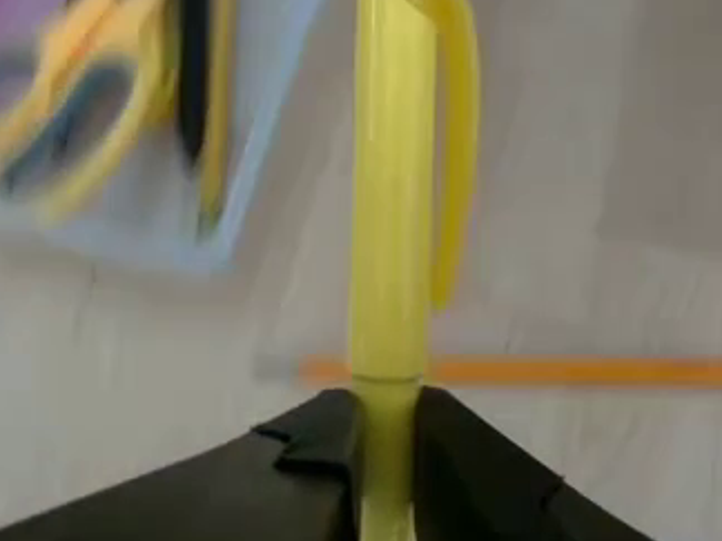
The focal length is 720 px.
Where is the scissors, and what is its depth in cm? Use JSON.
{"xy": [90, 76], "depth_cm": 24.7}
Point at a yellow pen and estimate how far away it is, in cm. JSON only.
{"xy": [417, 16], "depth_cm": 9.7}
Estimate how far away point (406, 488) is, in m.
0.085
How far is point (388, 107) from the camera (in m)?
0.097
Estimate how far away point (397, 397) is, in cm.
9.8
